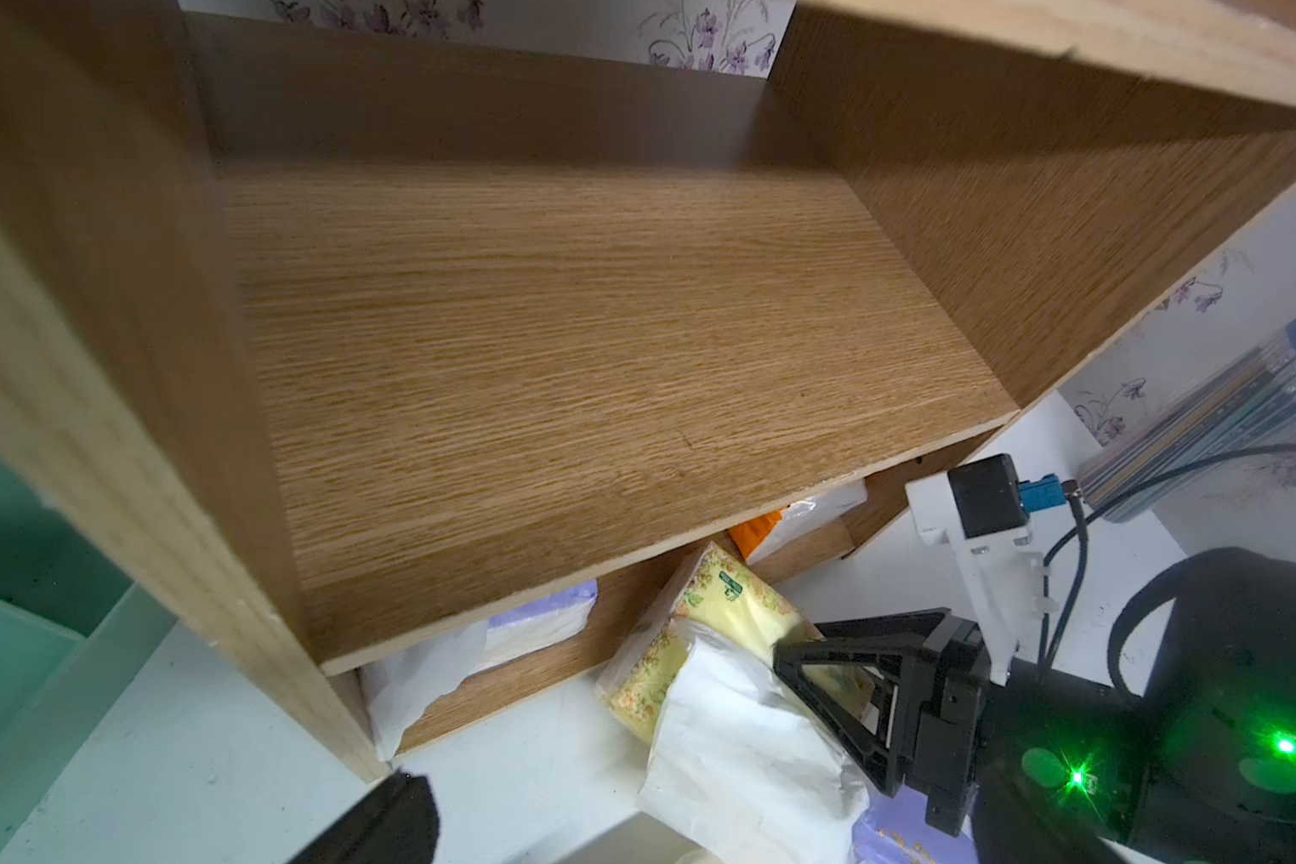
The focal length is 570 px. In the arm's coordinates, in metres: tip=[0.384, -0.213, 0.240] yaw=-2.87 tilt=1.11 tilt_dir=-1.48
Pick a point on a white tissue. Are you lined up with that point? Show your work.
White tissue: at (755, 785)
Going straight down, the gripper lands at: (546, 861)
Gap right in the image ≈ 0.084 m
Gap up in the image ≈ 0.026 m
Image right, in the arm's axes = (cos(yaw), sin(yaw)) = (cos(-2.87), sin(-2.87)) = (-0.963, -0.268)
Image up, in the arm's axes = (-sin(yaw), cos(yaw)) = (0.268, -0.963)
Move = gap right × image right + gap up × image up = 0.084 × (-0.963, -0.268) + 0.026 × (0.268, -0.963) = (-0.074, -0.048) m
New position = tip + move = (0.384, -0.213) + (-0.074, -0.048) = (0.310, -0.261) m
Length of the move = √((-0.074)² + (-0.048)²) = 0.088 m
Lined up (within 0.02 m)? 0.088 ≥ 0.02, so no
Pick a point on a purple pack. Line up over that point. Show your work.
Purple pack: at (919, 863)
Going straight down, the gripper lands at: (546, 861)
Gap right in the image ≈ 0.173 m
Gap up in the image ≈ -0.001 m
Image right, in the arm's axes = (cos(yaw), sin(yaw)) = (cos(-2.87), sin(-2.87)) = (-0.963, -0.268)
Image up, in the arm's axes = (-sin(yaw), cos(yaw)) = (0.268, -0.963)
Move = gap right × image right + gap up × image up = 0.173 × (-0.963, -0.268) + (-0.001) × (0.268, -0.963) = (-0.167, -0.045) m
New position = tip + move = (0.384, -0.213) + (-0.167, -0.045) = (0.217, -0.258) m
Length of the move = √((-0.167)² + (-0.045)²) = 0.173 m
Already lined up (within 0.02 m)? 0.173 ≥ 0.02, so no
